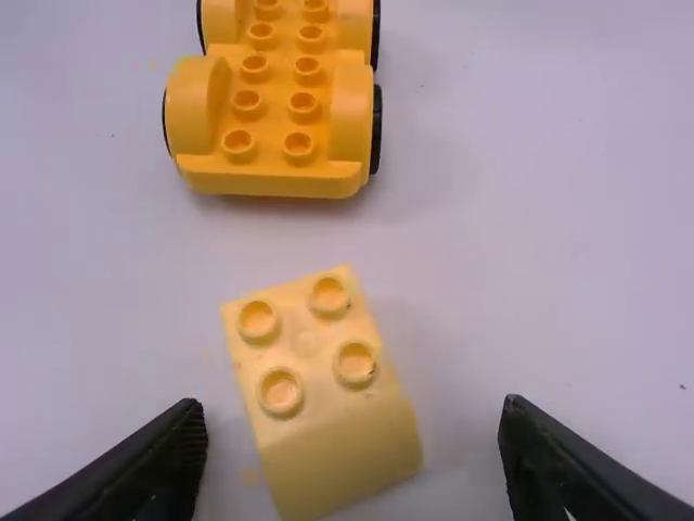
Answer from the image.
Q: Left/right offset of the block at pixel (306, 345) with respect to the end effector (centimeters)? Reply in plain English.
A: Just about 1.0 centimeters left.
Q: To get the block straight ahead of the gripper, up or down in its camera view? Reply in plain English.
A: Up, in its own frame.
Q: What's the z-distance of the block from the camera (centimeters)? Reply in plain English.
A: The block sits about 9.0 centimeters away.
